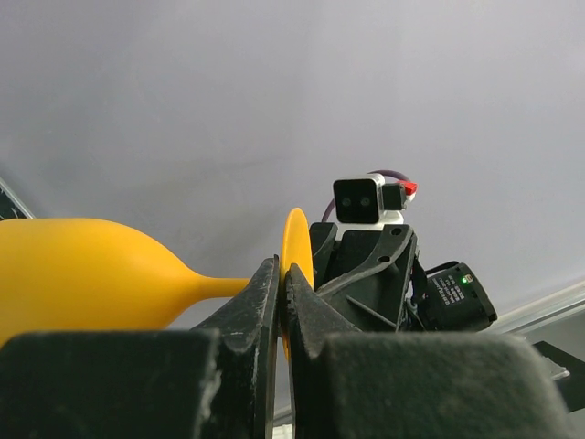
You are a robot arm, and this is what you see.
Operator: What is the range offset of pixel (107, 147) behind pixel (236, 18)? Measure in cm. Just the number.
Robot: 8.9
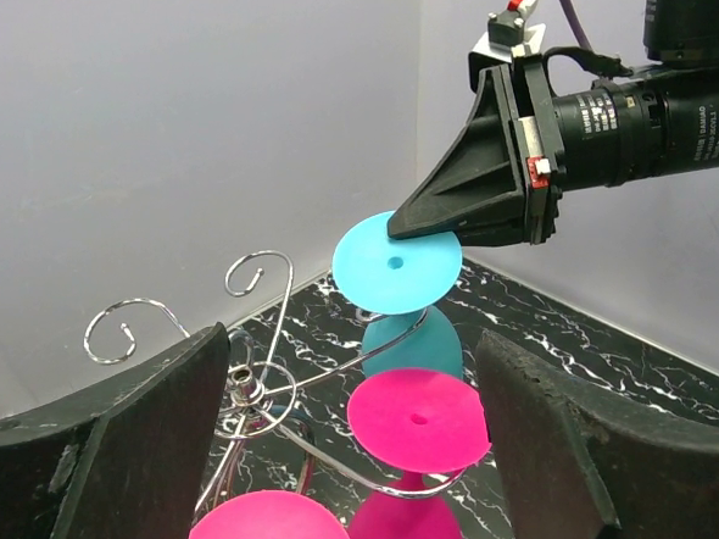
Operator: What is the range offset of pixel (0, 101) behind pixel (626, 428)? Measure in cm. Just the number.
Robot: 44.8
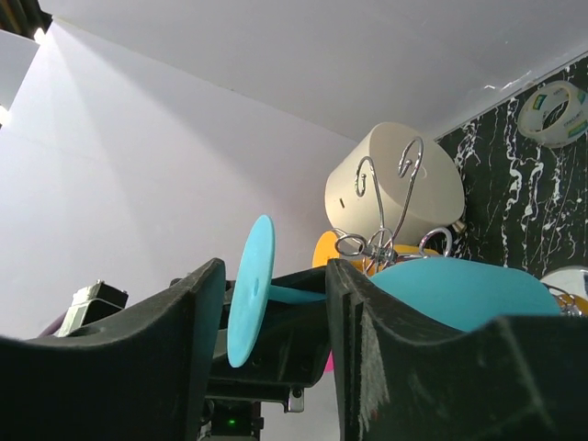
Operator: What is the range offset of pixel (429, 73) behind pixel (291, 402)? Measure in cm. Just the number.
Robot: 52.8
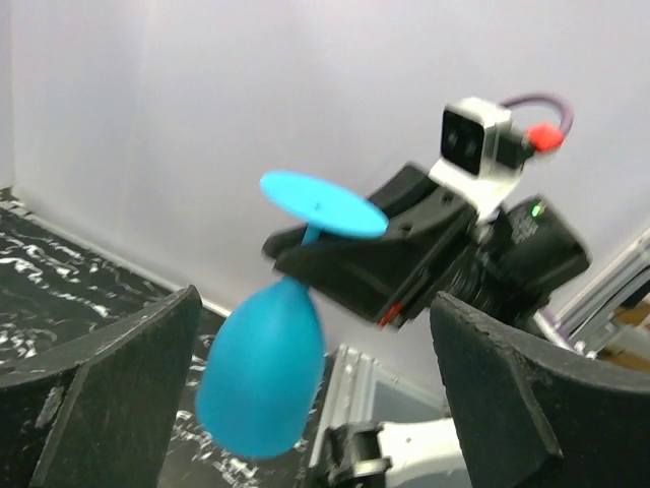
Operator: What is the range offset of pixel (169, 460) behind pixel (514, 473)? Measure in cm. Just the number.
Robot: 44.5
